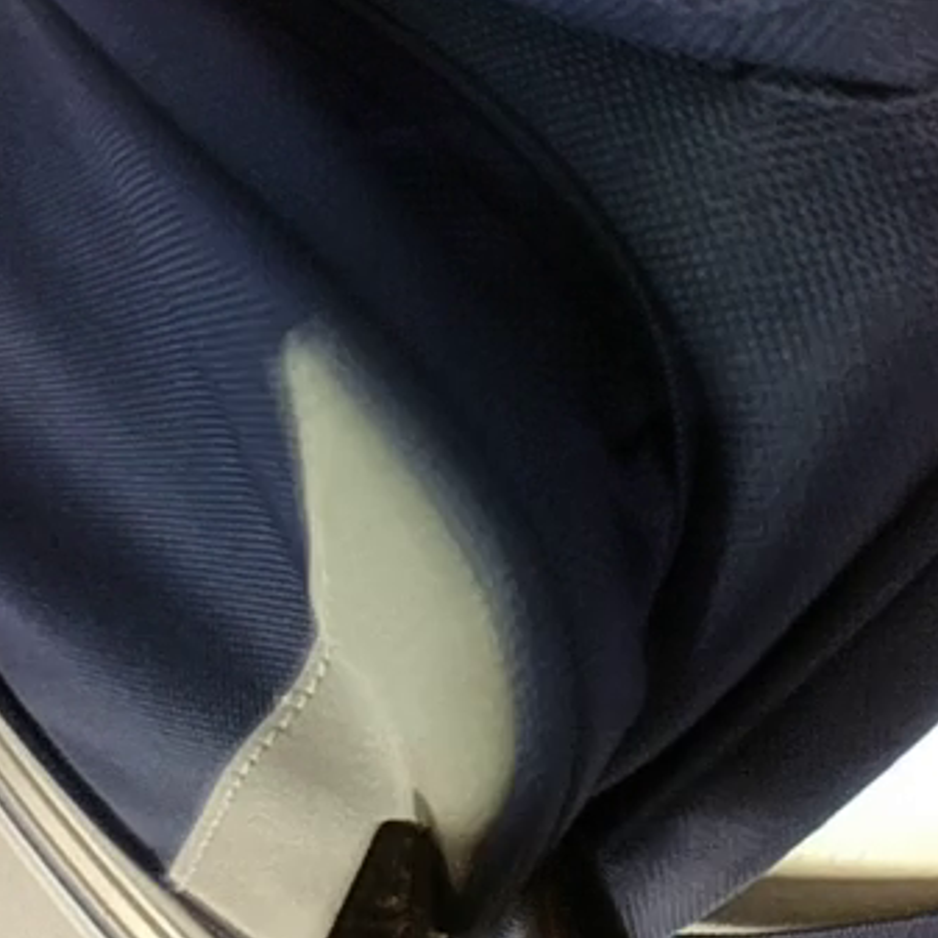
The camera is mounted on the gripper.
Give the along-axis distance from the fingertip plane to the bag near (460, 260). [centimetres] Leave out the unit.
2.1
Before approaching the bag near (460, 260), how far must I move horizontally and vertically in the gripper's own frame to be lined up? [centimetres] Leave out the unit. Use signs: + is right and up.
-0.5, 5.8
